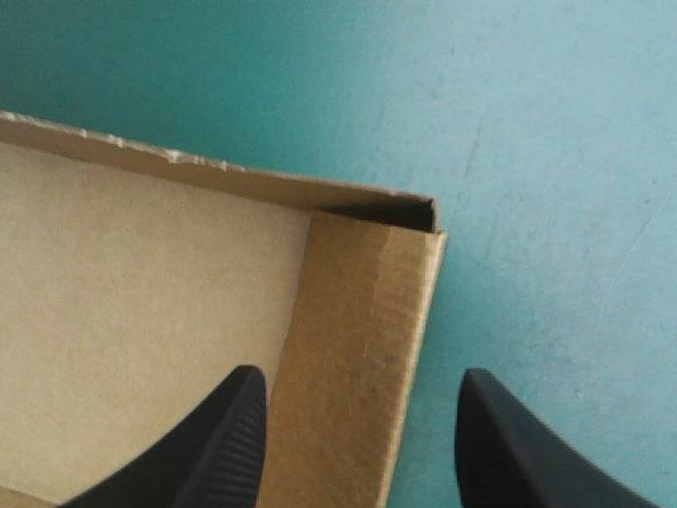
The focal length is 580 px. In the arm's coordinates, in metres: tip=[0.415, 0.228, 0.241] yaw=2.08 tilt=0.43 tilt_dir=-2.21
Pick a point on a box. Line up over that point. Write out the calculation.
Box: pixel (145, 270)
Going straight down, the gripper lands at: (391, 366)
Offset right in the image ≈ -0.137 m
Offset up in the image ≈ 0.027 m
Image right, in the arm's axes = (cos(yaw), sin(yaw)) = (cos(2.08), sin(2.08)) = (-0.487, 0.873)
Image up, in the arm's axes = (-sin(yaw), cos(yaw)) = (-0.873, -0.487)
Move = offset right × image right + offset up × image up = -0.137 × (-0.487, 0.873) + 0.027 × (-0.873, -0.487) = (0.043, -0.133) m
New position = tip + move = (0.415, 0.228) + (0.043, -0.133) = (0.458, 0.095) m
Length of the move = √(0.043² + (-0.133)²) = 0.140 m
Already lined up (within 0.02 m)? 0.140 ≥ 0.02, so no
